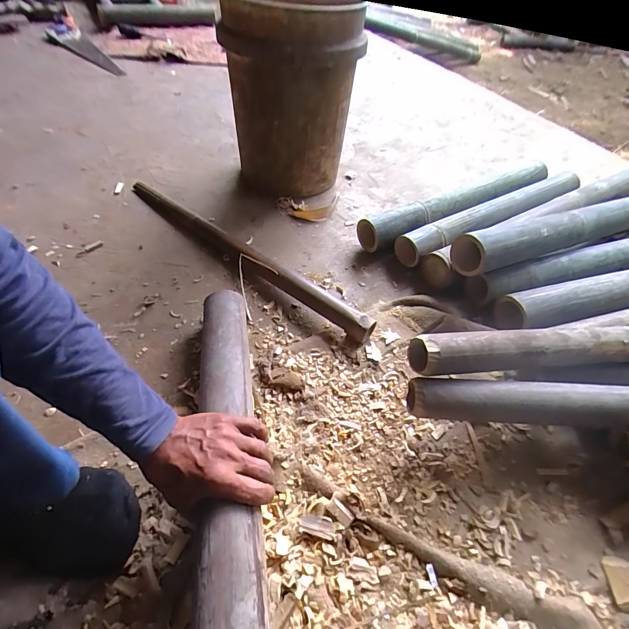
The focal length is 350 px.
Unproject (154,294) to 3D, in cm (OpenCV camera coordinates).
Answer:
(-29.7, -3.6, 64.6)

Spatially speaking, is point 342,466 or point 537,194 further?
point 537,194

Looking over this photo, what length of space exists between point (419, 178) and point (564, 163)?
569mm

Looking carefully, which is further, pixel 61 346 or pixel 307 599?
pixel 307 599

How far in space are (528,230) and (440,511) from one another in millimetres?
513

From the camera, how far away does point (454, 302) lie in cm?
67.6

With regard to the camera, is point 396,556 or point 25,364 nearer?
point 25,364

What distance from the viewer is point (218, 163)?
0.933 m

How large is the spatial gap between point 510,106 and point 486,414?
1.400 metres

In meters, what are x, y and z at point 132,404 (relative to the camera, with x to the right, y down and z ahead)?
(-0.190, 0.093, 0.362)

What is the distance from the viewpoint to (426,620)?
39.4cm

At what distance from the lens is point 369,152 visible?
1039 millimetres

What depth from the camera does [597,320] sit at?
619 millimetres

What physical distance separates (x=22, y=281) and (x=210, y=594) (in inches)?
12.64

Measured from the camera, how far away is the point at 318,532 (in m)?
0.433

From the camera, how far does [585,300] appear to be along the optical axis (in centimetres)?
63.0

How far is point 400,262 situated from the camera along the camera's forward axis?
736mm

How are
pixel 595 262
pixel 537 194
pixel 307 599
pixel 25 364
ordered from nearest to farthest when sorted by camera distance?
1. pixel 25 364
2. pixel 307 599
3. pixel 595 262
4. pixel 537 194

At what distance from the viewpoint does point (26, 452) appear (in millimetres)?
231

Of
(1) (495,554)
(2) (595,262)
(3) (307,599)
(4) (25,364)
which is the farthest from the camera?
(2) (595,262)

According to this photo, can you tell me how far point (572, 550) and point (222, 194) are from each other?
0.911 meters

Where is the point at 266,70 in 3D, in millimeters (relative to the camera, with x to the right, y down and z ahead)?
(-83, -422, 602)

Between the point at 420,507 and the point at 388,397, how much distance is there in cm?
15.8
